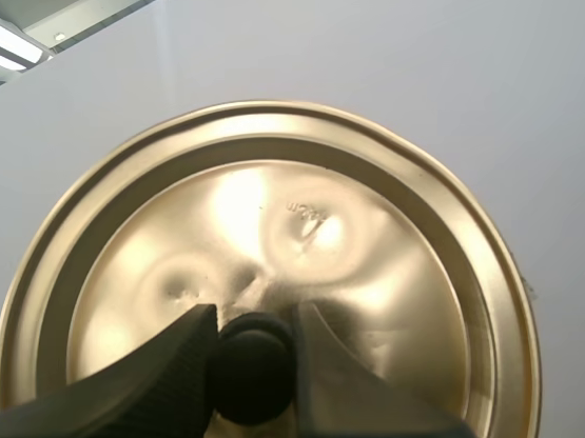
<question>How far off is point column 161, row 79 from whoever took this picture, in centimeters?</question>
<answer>I'd estimate 36.2 cm.</answer>
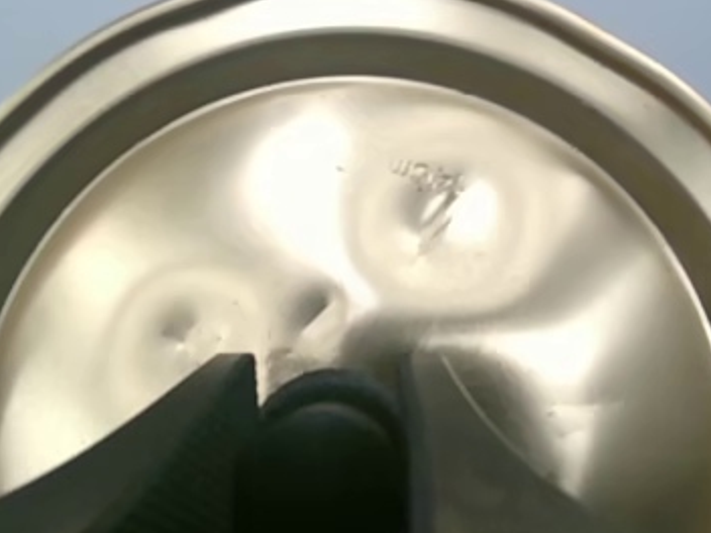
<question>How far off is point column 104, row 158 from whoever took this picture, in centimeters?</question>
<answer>I'd estimate 15.0 cm.</answer>
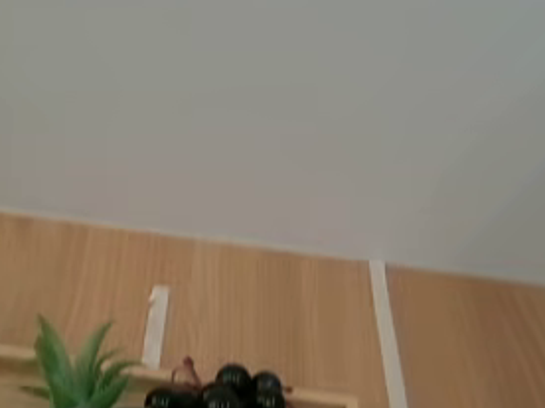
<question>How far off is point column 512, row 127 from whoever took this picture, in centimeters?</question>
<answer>I'd estimate 53.6 cm.</answer>
